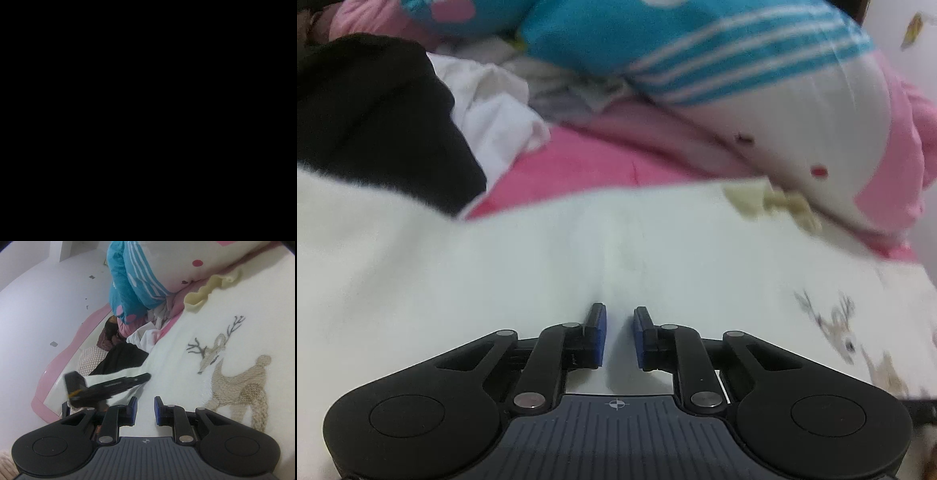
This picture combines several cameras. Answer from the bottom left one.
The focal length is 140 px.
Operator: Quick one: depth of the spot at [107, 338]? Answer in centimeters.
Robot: 109.4cm
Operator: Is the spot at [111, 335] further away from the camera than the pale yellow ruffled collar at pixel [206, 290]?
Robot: Yep
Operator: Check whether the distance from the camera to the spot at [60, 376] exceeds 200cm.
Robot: Nope
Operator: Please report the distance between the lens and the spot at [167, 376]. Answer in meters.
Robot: 0.230m
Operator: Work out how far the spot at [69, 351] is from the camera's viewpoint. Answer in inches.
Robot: 48.3in
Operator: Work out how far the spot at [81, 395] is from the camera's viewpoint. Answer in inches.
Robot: 10.2in
